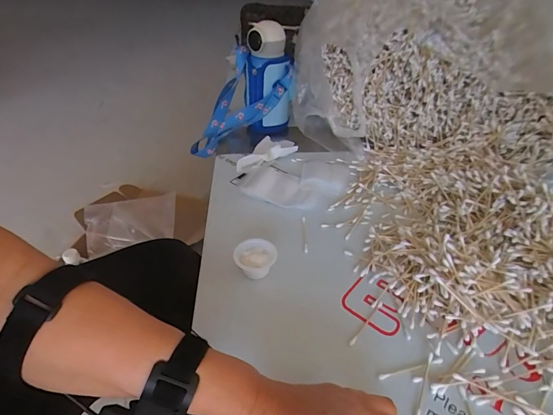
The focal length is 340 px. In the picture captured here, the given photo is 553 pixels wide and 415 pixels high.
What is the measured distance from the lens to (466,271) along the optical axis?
0.390 metres

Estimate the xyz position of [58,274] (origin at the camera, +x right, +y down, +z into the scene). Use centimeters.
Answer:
(-16.0, 4.9, 24.7)

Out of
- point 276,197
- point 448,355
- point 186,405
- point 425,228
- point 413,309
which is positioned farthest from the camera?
point 276,197

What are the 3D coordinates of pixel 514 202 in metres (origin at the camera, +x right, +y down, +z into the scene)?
(0.328, -0.007, 0.471)

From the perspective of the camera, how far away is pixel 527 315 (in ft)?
1.231

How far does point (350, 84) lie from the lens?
64.4 centimetres

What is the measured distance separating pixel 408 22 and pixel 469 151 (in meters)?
0.254

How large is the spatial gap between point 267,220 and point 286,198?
4.8 cm

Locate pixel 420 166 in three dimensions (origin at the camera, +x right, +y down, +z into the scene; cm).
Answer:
(25.2, -7.3, 59.7)

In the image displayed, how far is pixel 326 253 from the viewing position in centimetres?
46.5

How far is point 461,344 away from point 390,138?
1.348 feet

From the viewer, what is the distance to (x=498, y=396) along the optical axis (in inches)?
12.66

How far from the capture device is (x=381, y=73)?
2.032ft

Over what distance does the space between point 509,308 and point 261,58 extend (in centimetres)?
57.1

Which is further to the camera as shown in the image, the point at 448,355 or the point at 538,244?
the point at 538,244

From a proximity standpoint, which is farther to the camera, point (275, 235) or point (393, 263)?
point (275, 235)

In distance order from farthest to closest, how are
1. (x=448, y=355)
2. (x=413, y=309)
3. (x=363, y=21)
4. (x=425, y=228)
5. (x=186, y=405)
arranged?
(x=363, y=21)
(x=425, y=228)
(x=413, y=309)
(x=448, y=355)
(x=186, y=405)

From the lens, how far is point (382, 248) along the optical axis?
461mm

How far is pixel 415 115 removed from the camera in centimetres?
64.3

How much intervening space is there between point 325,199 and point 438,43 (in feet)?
1.098

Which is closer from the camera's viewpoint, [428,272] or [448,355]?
[448,355]

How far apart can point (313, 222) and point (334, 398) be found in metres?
0.277

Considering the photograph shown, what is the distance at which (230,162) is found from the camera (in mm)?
648
